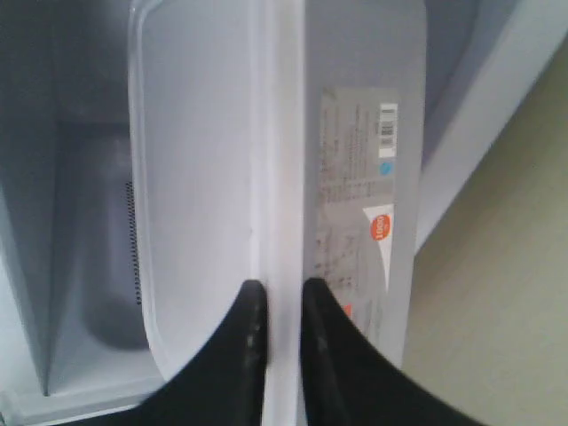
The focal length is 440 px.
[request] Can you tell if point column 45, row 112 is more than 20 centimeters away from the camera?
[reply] yep
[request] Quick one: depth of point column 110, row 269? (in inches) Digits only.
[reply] 12.9
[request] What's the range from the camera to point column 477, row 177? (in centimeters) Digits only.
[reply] 24.4
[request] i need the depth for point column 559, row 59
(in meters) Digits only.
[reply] 0.197
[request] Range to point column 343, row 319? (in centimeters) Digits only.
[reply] 9.3
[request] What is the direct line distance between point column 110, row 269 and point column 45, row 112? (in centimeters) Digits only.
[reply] 12.0
